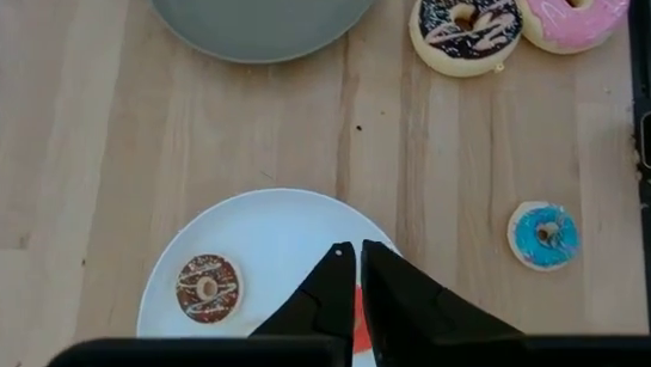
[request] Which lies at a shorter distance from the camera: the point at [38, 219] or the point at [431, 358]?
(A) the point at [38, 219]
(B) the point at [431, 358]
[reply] B
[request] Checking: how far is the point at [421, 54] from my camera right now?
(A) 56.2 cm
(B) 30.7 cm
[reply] B
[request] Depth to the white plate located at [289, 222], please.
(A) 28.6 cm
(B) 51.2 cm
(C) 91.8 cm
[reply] A
